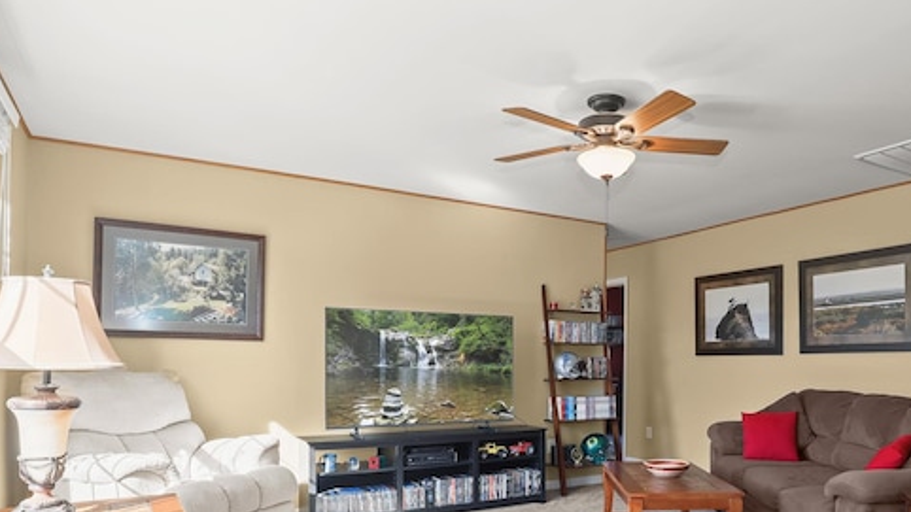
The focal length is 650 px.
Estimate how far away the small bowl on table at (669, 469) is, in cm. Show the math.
Opposite edges: (644, 466), (690, 466)
Actual size ≈ 27.0 cm
Apparent size = 690 - 644 = 46 px
Depth = focal length · actual size / apparent size = 650 · 27.0 / 46 = 381.5 cm
